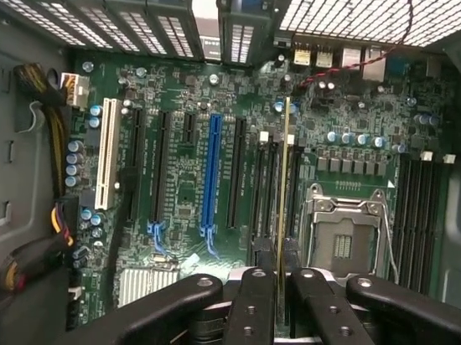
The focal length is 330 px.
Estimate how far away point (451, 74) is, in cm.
28.8
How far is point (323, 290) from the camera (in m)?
0.097
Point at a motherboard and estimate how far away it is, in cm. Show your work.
Position in the image: (176, 160)
Edge pixels: (68, 187), (395, 192)
Size in pixels = √((395 - 68)² + (192 - 187)²) = 327 px
Actual size ≈ 27.3 cm
Depth = focal length × actual size / size in pixels = 330 × 27.3 / 327 = 27.6 cm
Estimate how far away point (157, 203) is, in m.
0.261
